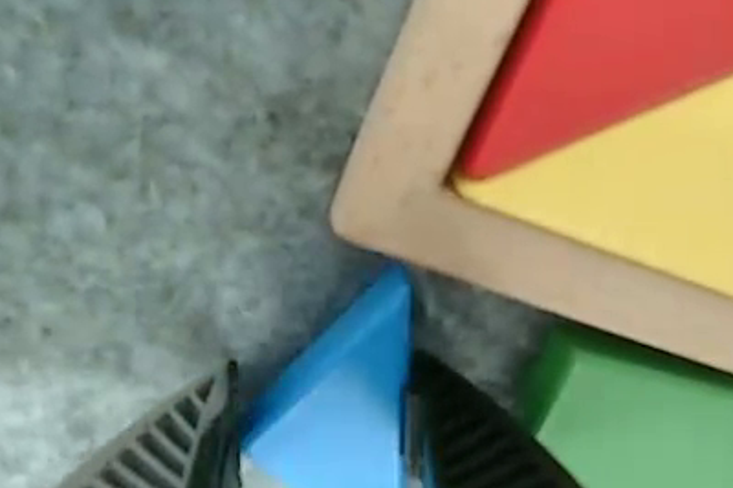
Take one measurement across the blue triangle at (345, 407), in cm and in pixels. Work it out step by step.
Actual size ~ 2.2 cm
Opposite edges: (252, 404), (404, 409)
Apparent size = sqrt((404 - 252)**2 + (409 - 404)**2) = 152 px
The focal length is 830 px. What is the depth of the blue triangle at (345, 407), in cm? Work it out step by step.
Depth = focal length * actual size / apparent size = 830 * 2.2 / 152 = 12.0 cm
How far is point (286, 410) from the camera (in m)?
0.112
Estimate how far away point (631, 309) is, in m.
0.106
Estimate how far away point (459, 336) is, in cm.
11.8
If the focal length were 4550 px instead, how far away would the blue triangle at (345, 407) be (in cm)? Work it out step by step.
Depth = focal length * actual size / apparent size = 4550 * 2.2 / 152 = 65.9 cm
